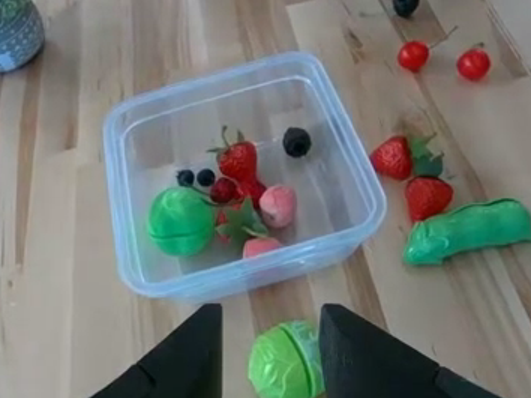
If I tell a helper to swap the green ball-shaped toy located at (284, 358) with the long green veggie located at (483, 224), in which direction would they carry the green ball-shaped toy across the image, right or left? right
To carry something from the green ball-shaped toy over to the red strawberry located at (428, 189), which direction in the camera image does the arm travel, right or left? right
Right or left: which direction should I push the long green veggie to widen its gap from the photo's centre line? right
